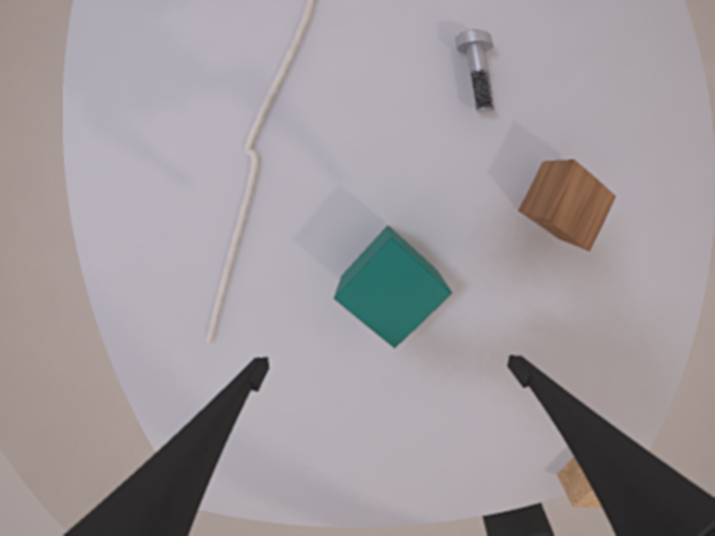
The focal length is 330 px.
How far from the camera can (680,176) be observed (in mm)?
170

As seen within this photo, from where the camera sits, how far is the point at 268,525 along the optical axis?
1263mm

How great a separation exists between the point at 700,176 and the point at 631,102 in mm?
109

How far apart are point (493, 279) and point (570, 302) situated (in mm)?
69

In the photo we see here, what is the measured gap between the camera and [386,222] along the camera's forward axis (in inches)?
7.79

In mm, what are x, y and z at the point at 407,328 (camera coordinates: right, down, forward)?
(26, 32, 168)

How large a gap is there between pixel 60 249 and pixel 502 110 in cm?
147.7

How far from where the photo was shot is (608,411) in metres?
0.231

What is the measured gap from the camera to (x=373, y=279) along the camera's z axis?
0.162m

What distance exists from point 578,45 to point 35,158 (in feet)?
5.450

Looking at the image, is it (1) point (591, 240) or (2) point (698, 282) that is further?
(2) point (698, 282)

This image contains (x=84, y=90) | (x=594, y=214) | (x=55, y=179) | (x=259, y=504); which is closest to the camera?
(x=594, y=214)

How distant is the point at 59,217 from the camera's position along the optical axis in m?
0.886

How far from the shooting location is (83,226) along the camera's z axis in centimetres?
21.0

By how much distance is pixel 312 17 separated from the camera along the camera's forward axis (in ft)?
0.539

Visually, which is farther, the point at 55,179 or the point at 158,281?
the point at 55,179

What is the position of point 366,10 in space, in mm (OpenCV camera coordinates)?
(6, -163, 161)

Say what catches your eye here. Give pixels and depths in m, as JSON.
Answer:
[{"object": "block", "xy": [391, 288], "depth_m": 0.163}, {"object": "bolt", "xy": [478, 64], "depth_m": 0.153}, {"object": "cube", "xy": [567, 203], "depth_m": 0.151}]
